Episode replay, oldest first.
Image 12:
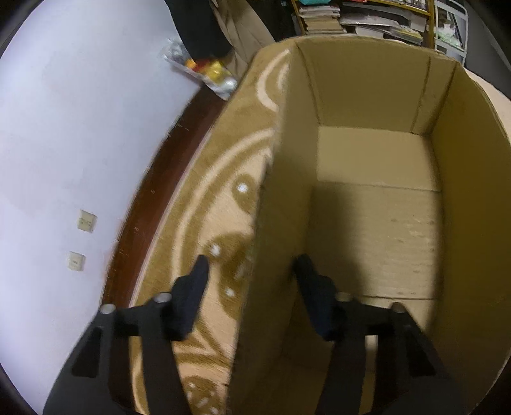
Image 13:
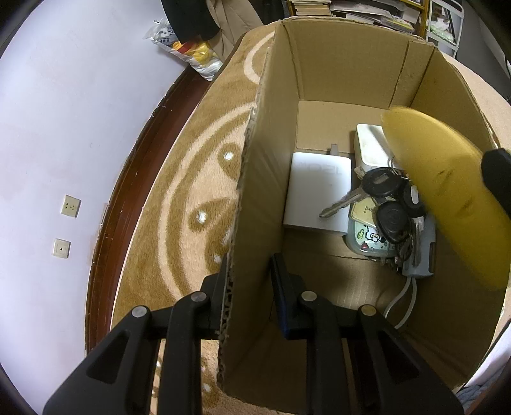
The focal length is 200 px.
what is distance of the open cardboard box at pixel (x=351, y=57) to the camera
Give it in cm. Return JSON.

{"value_cm": 12.2}

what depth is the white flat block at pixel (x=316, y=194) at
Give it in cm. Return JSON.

{"value_cm": 14.4}

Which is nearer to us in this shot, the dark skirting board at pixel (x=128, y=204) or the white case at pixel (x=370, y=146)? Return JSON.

{"value": "white case"}

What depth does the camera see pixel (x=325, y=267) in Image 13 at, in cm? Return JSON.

{"value_cm": 15.3}

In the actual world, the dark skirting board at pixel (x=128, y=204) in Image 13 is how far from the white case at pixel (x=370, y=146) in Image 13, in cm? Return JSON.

{"value_cm": 106.0}

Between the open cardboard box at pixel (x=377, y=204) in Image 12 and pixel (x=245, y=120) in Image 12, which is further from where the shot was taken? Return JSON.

{"value": "pixel (x=245, y=120) in Image 12"}

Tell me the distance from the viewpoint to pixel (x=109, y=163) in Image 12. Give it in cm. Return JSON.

{"value_cm": 71.3}

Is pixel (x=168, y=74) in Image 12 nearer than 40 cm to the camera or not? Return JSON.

{"value": false}

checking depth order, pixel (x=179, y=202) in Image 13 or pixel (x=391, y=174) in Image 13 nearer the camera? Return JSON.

{"value": "pixel (x=391, y=174) in Image 13"}

